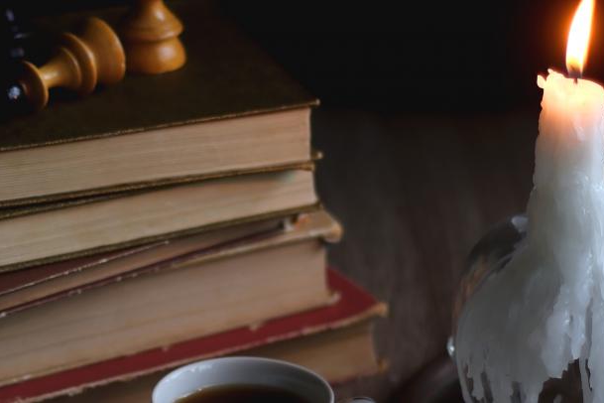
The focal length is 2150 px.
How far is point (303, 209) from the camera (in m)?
1.027
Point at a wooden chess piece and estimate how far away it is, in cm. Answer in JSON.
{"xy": [76, 64], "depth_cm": 100.1}
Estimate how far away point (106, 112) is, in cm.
99.0
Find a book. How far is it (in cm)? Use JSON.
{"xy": [82, 226], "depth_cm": 97.8}
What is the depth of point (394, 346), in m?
1.086
